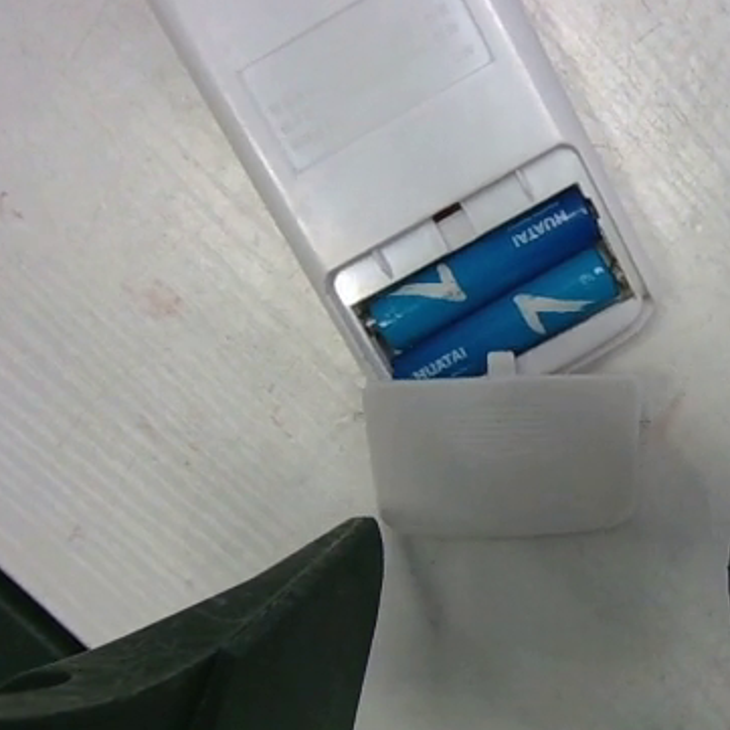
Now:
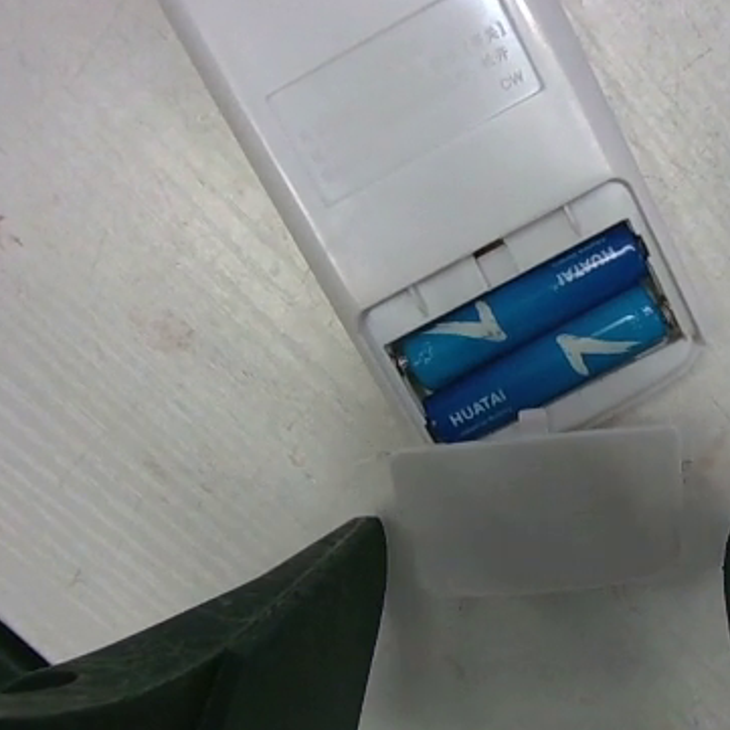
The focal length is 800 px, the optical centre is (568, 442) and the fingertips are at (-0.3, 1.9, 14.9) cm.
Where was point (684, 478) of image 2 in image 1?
[641, 432]
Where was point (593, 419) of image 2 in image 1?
[550, 373]
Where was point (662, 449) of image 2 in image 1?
[618, 396]
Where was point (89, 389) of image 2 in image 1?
[85, 354]
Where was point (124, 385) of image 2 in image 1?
[117, 350]
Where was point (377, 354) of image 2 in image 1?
[344, 314]
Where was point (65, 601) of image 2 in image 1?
[65, 556]
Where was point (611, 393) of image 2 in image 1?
[567, 350]
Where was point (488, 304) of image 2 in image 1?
[448, 266]
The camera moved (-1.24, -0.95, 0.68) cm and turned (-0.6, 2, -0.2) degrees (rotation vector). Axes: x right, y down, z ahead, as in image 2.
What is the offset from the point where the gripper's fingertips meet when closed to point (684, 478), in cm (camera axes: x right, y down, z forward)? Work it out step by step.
In image 1: (641, 432)
Lens distortion: small
Corrected for the turn = (641, 432) rotated by (0.6, -2, 0.2) degrees = (613, 424)
Disparity in x = 613 - 684 = -71 px
Pixels from centre = 613 - 568 = 45 px
Depth = (focal length * move right - pixels from centre * move ahead) / disparity = (800 * (-1.24) - 45 * 0.68) / (-71) = (-992 - 30.6) / (-71) = -1022.6 / (-71) = 14.4 cm
Right of the camera = (x - centre x) * depth / focal length = (684 - 568) * 14.4 / 800 = 2.1 cm
Down from the camera = (y - centre y) * depth / focal length = (478 - 442) * 14.4 / 800 = 0.6 cm
Offset = (right, down, depth) - fingertips = (2.1, 0.6, 14.4) - (-0.3, 1.9, 14.9) = (2.4, -1.3, -0.5) cm
Would closing now pinch that exact spot? maybe
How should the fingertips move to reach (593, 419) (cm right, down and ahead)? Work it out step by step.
In image 1: (550, 373)
Lens distortion: small
Corrected for the turn = (550, 373) rotated by (0.6, -2, 0.2) degrees = (522, 364)
Disparity in x = 522 - 593 = -71 px
Pixels from centre = 522 - 568 = -46 px
Depth = (focal length * move right - pixels from centre * move ahead) / disparity = (800 * (-1.24) - (-46) * 0.68) / (-71) = (-992 - (-31.28)) / (-71) = -960.72 / (-71) = 13.5 cm
Right of the camera = (x - centre x) * depth / focal length = (593 - 568) * 13.5 / 800 = 0.4 cm
Down from the camera = (y - centre y) * depth / focal length = (419 - 442) * 13.5 / 800 = -0.4 cm
Offset = (right, down, depth) - fingertips = (0.4, -0.4, 13.5) - (-0.3, 1.9, 14.9) = (0.7, -2.3, -1.4) cm
Would closing now pinch that exact spot? no
